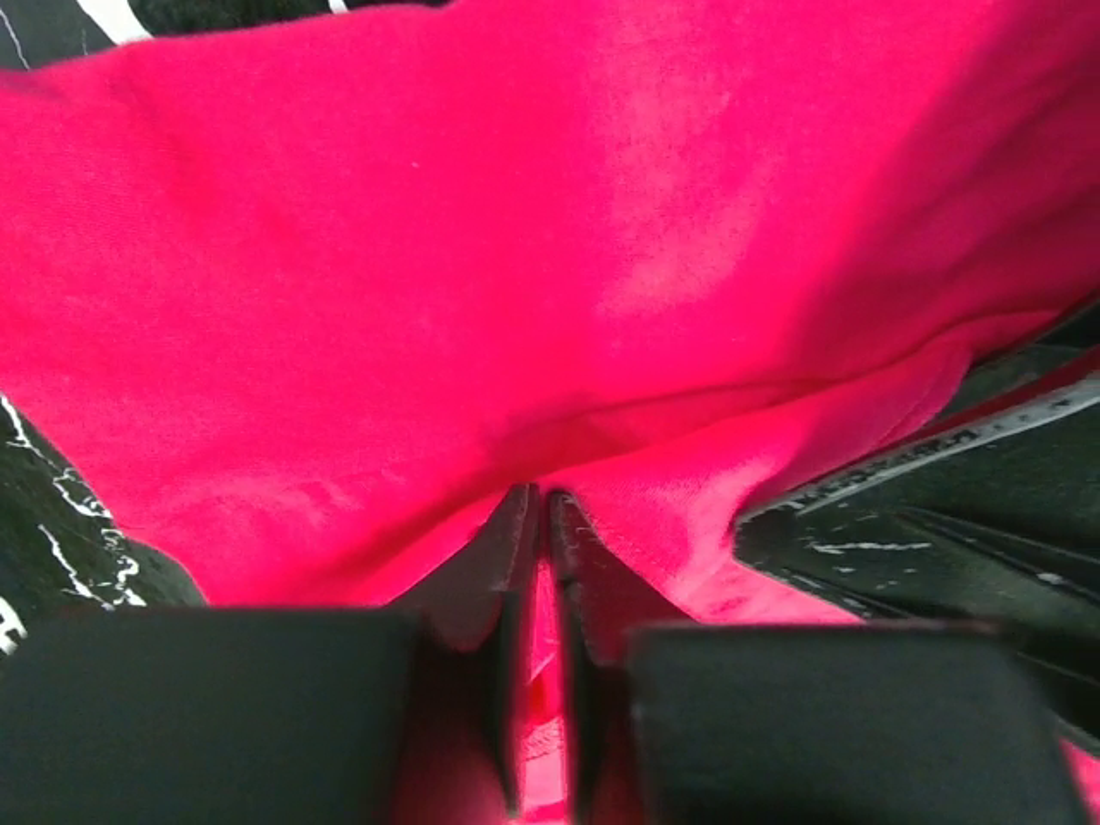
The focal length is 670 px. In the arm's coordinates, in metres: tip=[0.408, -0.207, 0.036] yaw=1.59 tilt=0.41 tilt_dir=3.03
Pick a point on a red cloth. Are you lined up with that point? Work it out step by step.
Red cloth: pixel (346, 275)
Spot straight below the gripper: (542, 478)
Gap right in the image ~ -0.041 m
Gap up in the image ~ 0.048 m
Image right, in the arm's axes = (cos(yaw), sin(yaw)) = (cos(1.59), sin(1.59)) = (-0.019, 1.000)
Image up, in the arm's axes = (-sin(yaw), cos(yaw)) = (-1.000, -0.019)
Move = gap right * image right + gap up * image up = -0.041 * (-0.019, 1.000) + 0.048 * (-1.000, -0.019) = (-0.047, -0.042) m
Goal = tip + move = (0.408, -0.207) + (-0.047, -0.042) = (0.361, -0.249) m
Length of the move = sqrt((-0.047)**2 + (-0.042)**2) = 0.063 m
Lined up (within 0.02 m)? 0.063 >= 0.02, so no
